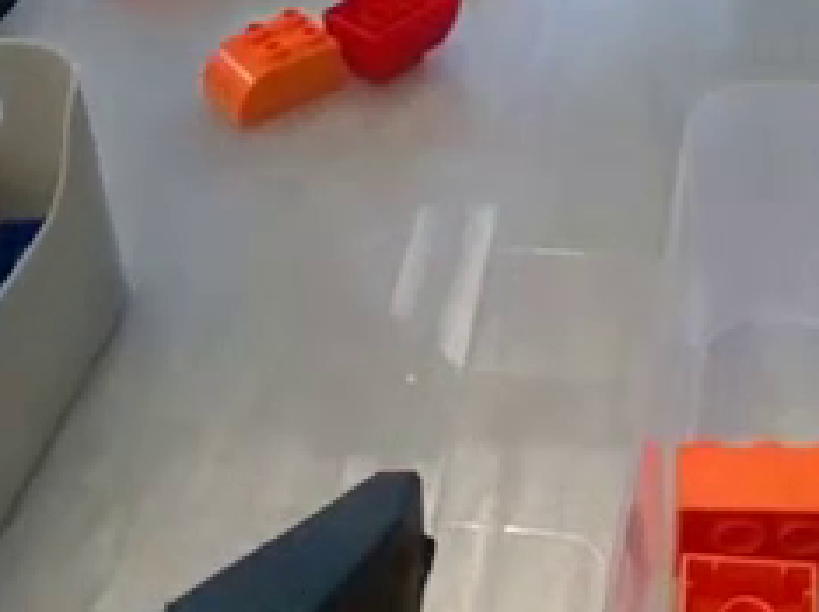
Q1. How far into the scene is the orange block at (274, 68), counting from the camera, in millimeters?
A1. It's roughly 431 millimeters from the lens.

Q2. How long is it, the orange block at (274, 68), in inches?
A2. It measures roughly 2.1 inches.

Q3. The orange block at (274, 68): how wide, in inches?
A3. About 1.4 inches, judging by the image.

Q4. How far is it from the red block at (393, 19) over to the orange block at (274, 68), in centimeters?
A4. Roughly 5.3 centimeters in a straight line.

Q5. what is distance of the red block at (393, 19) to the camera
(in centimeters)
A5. About 44.9 centimeters.

